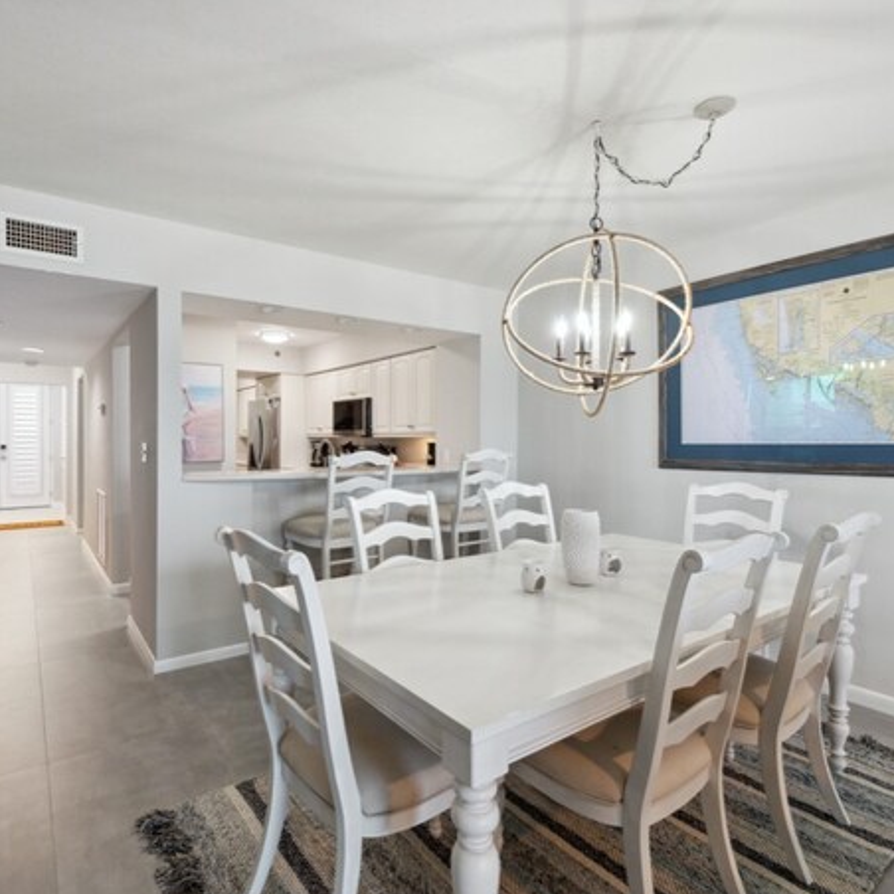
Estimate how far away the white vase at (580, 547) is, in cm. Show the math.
Endpoints: (581, 508), (580, 586)
Physical size ≈ 26.6 cm
Apparent size = √((581 − 580)² + (586 − 508)²) = 78 px
Focal length ≈ 560 px
Depth = focal length × physical size / apparent size = 560 × 26.6 / 78 = 191.0 cm
